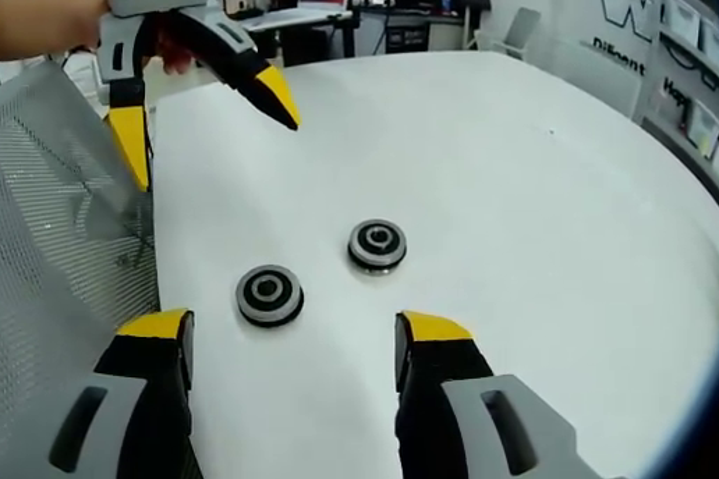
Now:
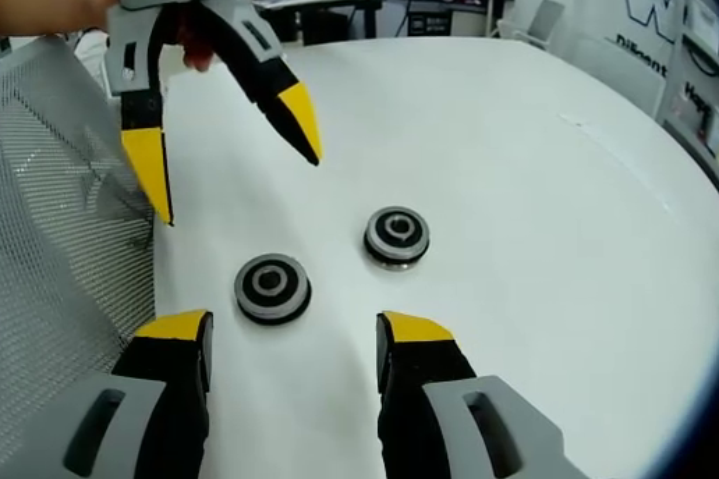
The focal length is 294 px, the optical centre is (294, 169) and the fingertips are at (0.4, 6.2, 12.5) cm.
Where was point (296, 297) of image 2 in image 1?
[290, 302]
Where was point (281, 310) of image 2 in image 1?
[277, 314]
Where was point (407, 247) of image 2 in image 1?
[386, 254]
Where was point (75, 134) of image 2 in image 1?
[70, 155]
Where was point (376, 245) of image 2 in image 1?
[359, 254]
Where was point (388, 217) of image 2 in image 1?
[368, 229]
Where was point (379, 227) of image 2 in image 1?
[361, 238]
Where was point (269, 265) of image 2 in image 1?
[266, 274]
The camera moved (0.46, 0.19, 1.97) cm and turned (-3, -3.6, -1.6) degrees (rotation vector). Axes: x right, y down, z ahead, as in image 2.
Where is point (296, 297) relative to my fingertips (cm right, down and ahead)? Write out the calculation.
Match in image 1: (290, 302)
Lens distortion: too large to triangulate
Depth by eye ≈ 14.6 cm
Right of the camera ≈ 0.1 cm
Down from the camera ≈ 6.8 cm
Offset = (right, down, depth) − fingertips = (0.1, 6.8, 14.6) − (0.4, 6.2, 12.5) = (-0.3, 0.6, 2.1) cm
If I closed now, would that point be between the fingertips? no
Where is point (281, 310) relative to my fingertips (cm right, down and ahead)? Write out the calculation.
Match in image 1: (277, 314)
Lens distortion: too large to triangulate
Depth by eye ≈ 14.1 cm
Right of the camera ≈ -0.7 cm
Down from the camera ≈ 7.4 cm
Offset = (right, down, depth) − fingertips = (-0.7, 7.4, 14.1) − (0.4, 6.2, 12.5) = (-1.1, 1.2, 1.6) cm
If I closed now, would that point be between the fingertips? no
